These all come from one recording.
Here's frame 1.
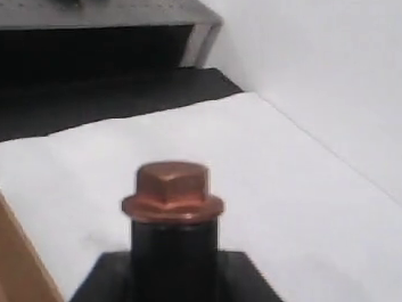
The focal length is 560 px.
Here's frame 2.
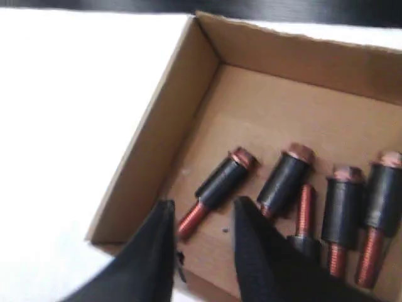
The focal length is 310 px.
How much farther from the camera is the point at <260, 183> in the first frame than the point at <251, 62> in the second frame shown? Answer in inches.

15.9

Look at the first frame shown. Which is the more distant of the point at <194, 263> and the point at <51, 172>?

point at <51, 172>

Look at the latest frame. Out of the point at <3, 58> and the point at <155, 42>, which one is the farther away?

point at <3, 58>

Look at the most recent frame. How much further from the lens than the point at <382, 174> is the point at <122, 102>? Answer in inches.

2.9

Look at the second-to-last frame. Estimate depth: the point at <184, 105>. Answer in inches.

26.9

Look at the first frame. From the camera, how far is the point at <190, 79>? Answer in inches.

29.4

